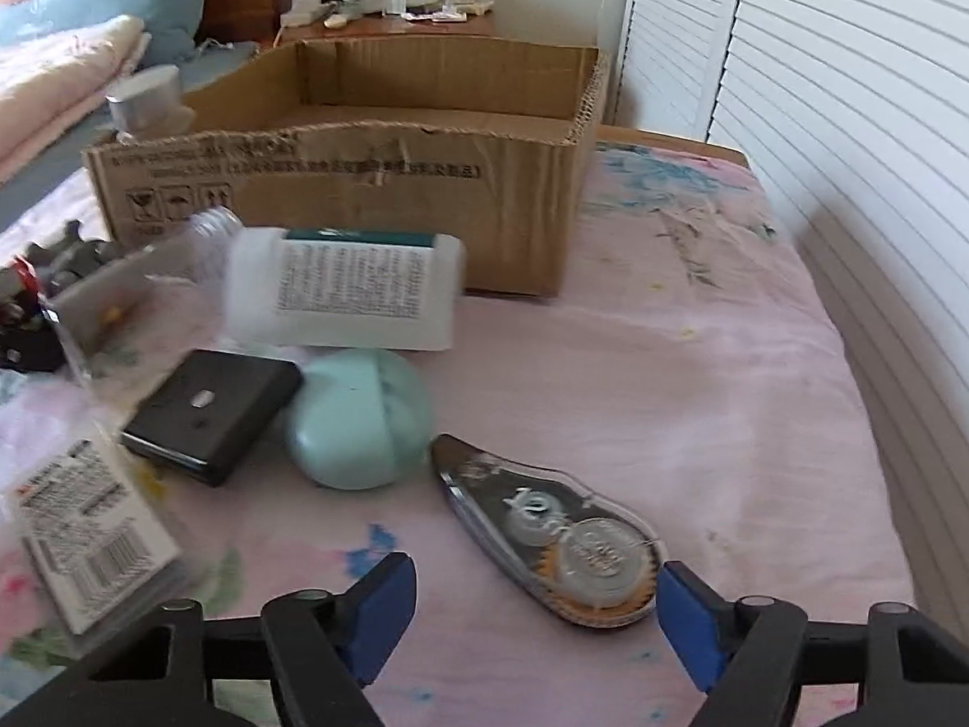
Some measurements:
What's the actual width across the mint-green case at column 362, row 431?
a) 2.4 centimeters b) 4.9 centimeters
b
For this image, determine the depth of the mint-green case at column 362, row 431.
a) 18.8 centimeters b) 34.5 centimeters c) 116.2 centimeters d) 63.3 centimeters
a
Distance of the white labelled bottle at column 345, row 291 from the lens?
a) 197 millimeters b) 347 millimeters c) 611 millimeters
a
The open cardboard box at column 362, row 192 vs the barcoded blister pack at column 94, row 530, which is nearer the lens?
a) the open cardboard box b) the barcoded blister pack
b
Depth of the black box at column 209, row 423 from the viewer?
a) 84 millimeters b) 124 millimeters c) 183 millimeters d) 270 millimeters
c
